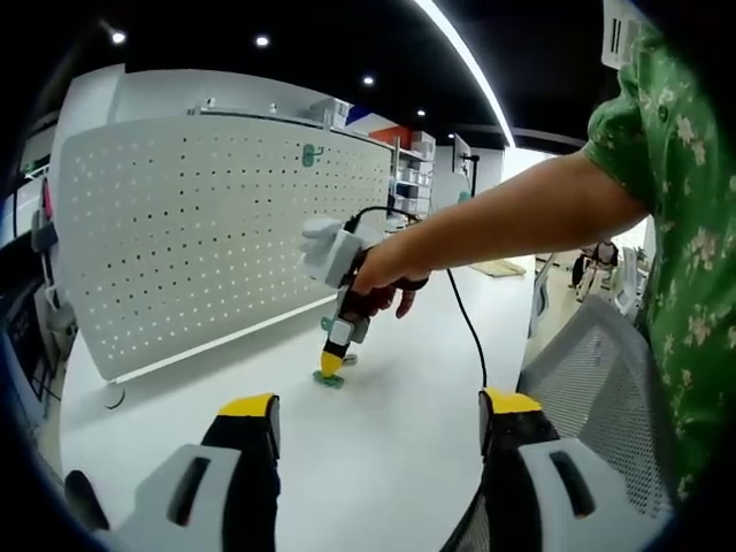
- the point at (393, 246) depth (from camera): 0.252 m
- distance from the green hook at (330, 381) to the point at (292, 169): 0.353 m
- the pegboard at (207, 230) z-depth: 0.294 m
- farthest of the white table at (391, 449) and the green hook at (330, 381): The green hook
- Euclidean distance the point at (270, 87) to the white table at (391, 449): 3.491 m
